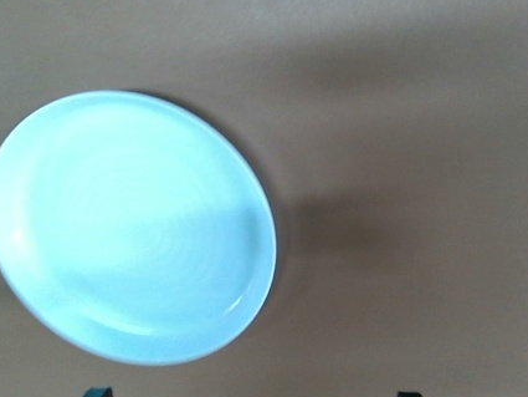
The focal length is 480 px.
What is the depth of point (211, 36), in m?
0.268
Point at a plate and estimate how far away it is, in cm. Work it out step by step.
Pixel: (129, 220)
Opposite edges: (23, 120), (238, 335)
Apparent size = √((238 − 23)² + (335 − 120)²) = 304 px
Physical size ≈ 18.9 cm
Distance from the camera = focal length × physical size / apparent size = 480 × 18.9 / 304 = 29.8 cm
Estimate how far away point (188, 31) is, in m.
0.268
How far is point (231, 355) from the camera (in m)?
0.353
